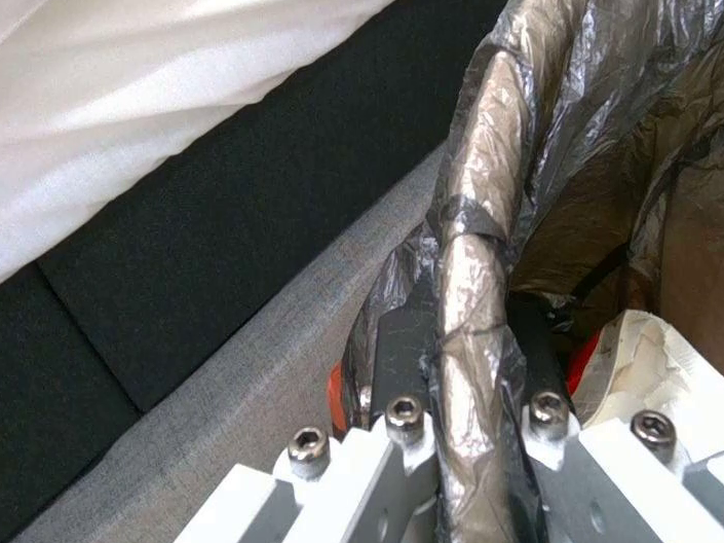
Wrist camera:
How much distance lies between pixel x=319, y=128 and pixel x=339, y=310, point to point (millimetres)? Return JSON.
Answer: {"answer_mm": 111}
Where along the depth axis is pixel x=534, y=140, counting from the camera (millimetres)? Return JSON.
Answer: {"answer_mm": 122}
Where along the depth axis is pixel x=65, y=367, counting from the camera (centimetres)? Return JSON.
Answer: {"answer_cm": 32.4}
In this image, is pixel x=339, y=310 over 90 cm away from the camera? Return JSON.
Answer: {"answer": false}
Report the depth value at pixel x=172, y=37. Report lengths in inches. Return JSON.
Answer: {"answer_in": 10.1}
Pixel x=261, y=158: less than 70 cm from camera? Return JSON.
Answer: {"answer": true}
